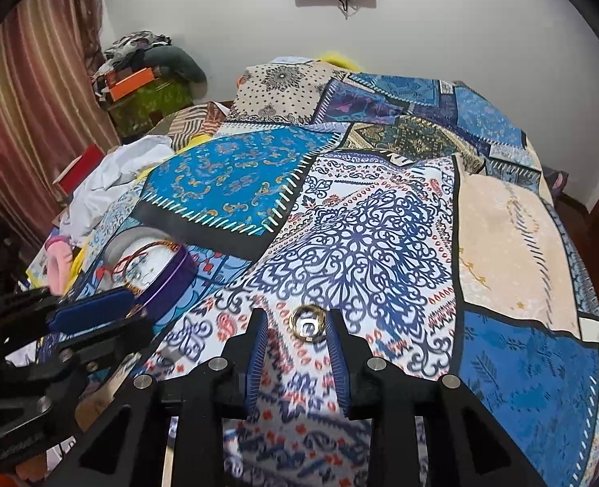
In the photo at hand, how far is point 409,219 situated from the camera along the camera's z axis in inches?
6.68

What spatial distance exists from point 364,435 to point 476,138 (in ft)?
1.894

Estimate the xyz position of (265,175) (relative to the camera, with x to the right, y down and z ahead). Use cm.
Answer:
(-3.8, -7.8, 27.6)

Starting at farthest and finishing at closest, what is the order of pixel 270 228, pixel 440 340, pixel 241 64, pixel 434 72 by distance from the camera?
pixel 241 64 > pixel 434 72 > pixel 270 228 > pixel 440 340

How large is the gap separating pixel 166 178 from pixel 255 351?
284mm

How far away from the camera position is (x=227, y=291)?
0.151m

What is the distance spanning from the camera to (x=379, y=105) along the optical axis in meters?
0.516

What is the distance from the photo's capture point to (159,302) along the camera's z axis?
0.581 feet

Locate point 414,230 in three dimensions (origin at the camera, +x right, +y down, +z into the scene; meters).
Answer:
(0.083, -0.010, 0.166)

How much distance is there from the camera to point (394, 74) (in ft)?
3.468

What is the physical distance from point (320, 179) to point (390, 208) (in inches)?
4.39

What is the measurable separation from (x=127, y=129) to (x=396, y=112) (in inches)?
65.60

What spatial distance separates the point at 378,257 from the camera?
0.498 ft

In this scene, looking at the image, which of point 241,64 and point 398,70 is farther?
point 241,64

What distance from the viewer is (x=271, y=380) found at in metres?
0.115

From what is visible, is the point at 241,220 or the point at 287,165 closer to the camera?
the point at 241,220

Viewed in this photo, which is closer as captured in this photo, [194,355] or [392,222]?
[194,355]

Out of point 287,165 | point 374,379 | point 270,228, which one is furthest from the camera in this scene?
point 287,165

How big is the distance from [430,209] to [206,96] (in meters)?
1.830

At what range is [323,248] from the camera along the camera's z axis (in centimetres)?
15.9

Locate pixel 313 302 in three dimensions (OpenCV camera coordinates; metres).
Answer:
(0.008, 0.034, 0.141)

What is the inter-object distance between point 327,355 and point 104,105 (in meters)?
1.899

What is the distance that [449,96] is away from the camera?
0.510m
